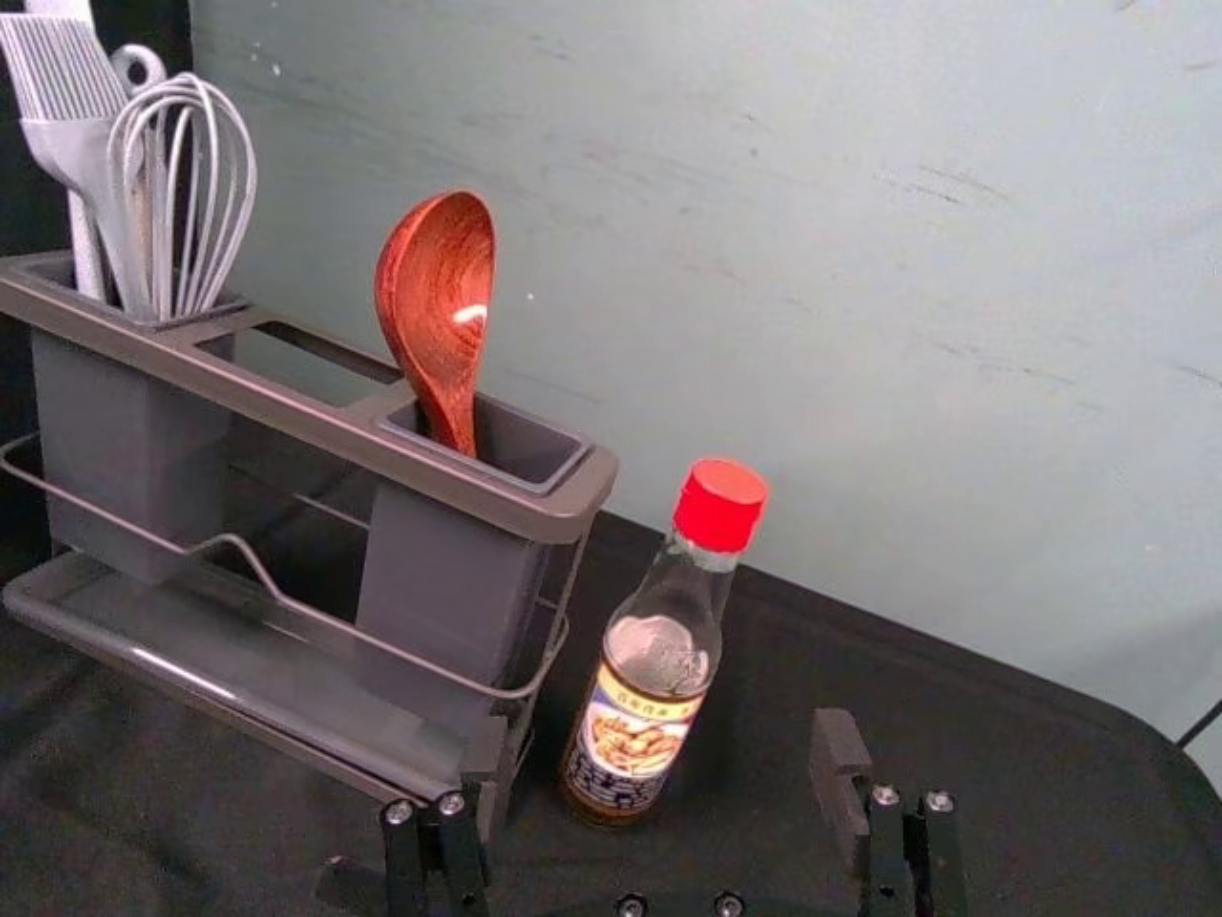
Prompt: What is the longest measurement of the spoon located at (440,256)?
Response: roughly 2.8 inches

Prompt: In the real world, how wide is the red cap located at (722,497)?
Response: roughly 1.1 inches

Prompt: gripper aperture needed for the red-capped bottle located at (659,660)?
Response: roughly 1.7 inches

Prompt: If I'm looking through this camera, how far away is the red-capped bottle located at (659,660)?
Response: roughly 11.2 inches

Prompt: From this vantage point, how far off is the red cap located at (722,497)?
Response: roughly 10.1 inches

